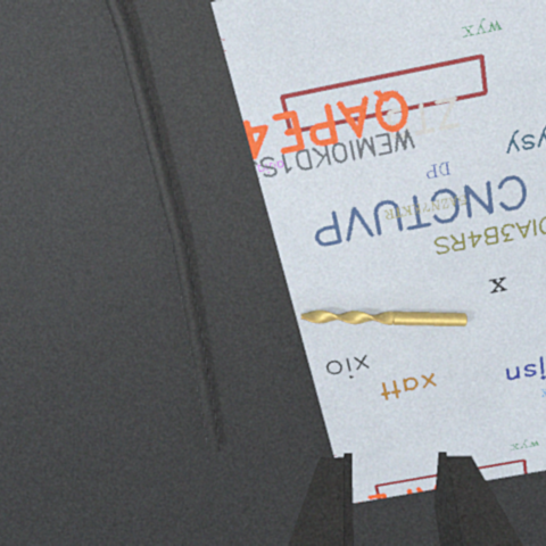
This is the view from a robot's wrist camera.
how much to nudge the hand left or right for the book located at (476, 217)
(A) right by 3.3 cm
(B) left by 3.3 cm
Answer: A
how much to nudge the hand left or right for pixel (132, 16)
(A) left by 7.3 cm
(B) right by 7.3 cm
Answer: A
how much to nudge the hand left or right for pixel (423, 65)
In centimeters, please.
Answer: right by 1.3 cm
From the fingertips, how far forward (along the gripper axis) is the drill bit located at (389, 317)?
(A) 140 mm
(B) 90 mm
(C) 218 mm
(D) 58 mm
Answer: B
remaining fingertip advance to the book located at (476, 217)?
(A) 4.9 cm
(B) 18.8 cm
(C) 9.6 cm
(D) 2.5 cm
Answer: C
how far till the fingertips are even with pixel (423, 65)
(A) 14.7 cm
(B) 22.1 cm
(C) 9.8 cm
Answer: C
